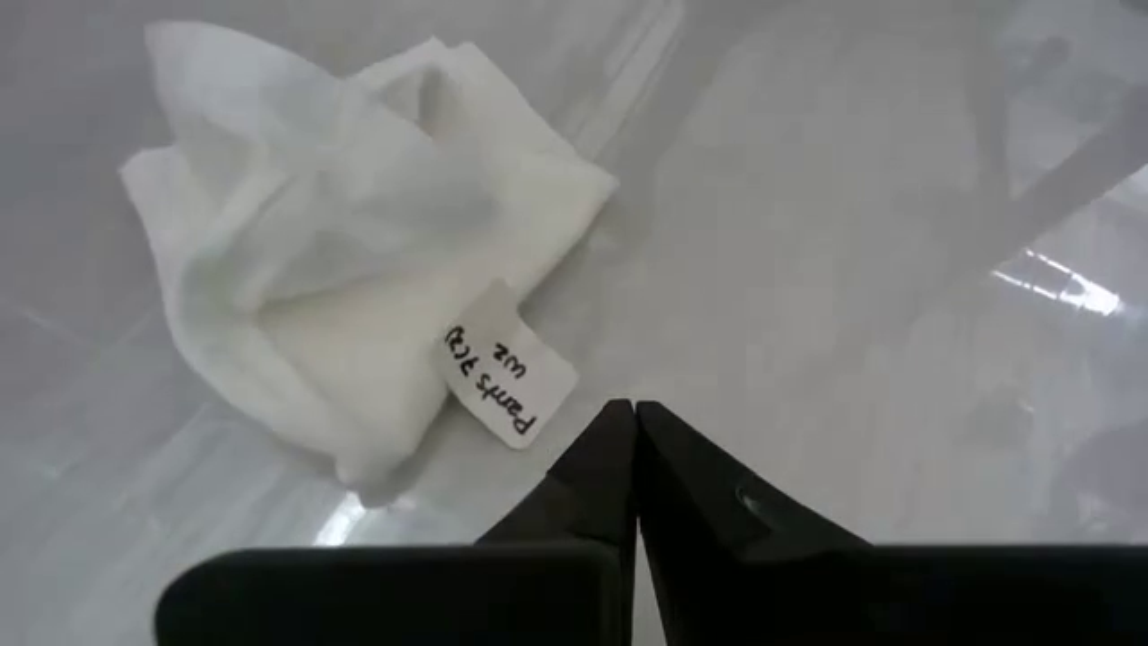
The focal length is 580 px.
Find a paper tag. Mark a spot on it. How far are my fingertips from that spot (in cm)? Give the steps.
Where the fingertips would meet: at (632, 431), depth ≈ 11.0 cm
Paper tag: at (508, 375), depth ≈ 20.8 cm
Ahead = object depth − fingertip depth = 20.8 − 11.0 = 9.8 cm
Right of the fingertips ≈ -3.5 cm
Down from the fingertips ≈ -0.3 cm
Straight-line distance = √(ahead² + right² + down²) = √(9.8² + (-3.5)² + (-0.3)²) = 10.4 cm
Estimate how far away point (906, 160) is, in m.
0.308
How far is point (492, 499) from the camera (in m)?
0.191
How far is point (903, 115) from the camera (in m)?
0.327
